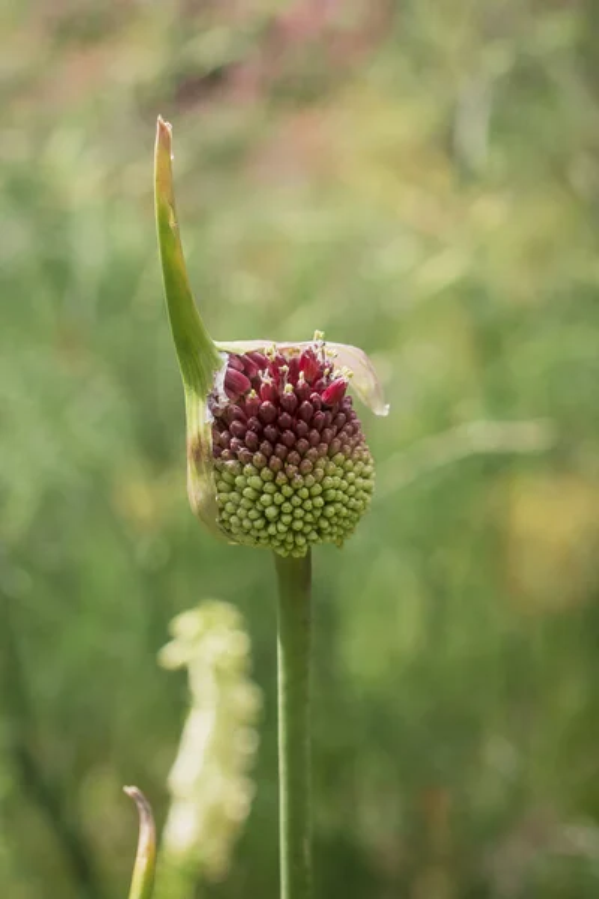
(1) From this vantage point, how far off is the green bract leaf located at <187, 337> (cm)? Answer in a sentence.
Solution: The green bract leaf located at <187, 337> lies at roughly 25.4 centimeters from the camera.
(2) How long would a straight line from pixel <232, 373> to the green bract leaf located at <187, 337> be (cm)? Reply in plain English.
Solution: Straight-line distance, pixel <232, 373> to the green bract leaf located at <187, 337>: 1.2 centimeters.
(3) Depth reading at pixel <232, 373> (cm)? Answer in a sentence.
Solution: Measured from the camera, pixel <232, 373> is 26.2 centimeters away.
